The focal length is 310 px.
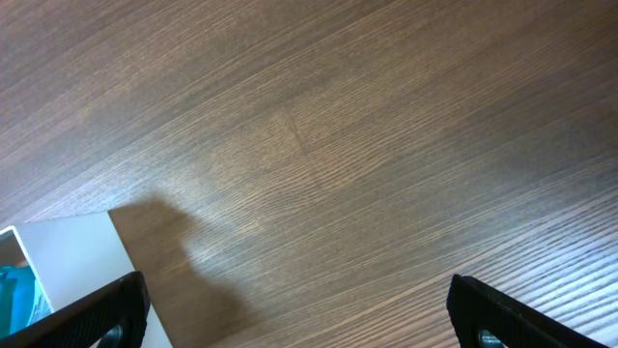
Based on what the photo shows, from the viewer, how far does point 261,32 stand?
1.085ft

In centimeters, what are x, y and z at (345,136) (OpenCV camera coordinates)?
(4.0, -3.7, 31.8)

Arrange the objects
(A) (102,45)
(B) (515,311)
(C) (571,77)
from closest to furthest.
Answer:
(B) (515,311), (C) (571,77), (A) (102,45)

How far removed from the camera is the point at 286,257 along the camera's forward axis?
0.324 meters

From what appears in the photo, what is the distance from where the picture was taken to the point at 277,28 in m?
0.328

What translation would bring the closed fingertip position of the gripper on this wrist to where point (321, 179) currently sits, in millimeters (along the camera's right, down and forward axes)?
(15, -28, 226)

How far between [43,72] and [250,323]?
1.224 ft

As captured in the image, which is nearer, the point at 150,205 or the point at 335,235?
the point at 335,235

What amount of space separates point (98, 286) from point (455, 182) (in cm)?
35.3

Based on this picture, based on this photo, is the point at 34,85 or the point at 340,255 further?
the point at 34,85

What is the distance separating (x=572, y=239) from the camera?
291mm

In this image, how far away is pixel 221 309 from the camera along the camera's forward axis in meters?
0.332

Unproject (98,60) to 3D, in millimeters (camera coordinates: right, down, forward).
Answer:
(-238, -128, 354)

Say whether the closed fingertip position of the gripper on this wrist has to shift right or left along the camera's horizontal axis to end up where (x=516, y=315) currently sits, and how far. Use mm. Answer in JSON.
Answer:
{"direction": "right", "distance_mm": 47}

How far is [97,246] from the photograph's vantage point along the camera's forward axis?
1.021 feet

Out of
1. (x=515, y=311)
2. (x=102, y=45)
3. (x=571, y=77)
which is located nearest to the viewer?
(x=515, y=311)

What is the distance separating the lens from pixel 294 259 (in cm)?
32.3

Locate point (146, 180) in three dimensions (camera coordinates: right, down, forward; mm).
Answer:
(-177, 8, 345)

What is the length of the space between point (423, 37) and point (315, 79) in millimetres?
115

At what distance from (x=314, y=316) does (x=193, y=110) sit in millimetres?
252

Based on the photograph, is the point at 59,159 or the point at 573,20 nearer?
the point at 573,20

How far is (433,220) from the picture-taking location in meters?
0.306

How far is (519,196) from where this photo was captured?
0.974 ft

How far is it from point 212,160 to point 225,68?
100 millimetres

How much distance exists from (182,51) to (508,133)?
1.133ft

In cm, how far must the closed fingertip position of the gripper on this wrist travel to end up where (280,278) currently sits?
24.3

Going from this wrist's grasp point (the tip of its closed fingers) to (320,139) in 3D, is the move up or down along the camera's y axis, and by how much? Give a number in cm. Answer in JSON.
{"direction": "up", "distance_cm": 6.9}
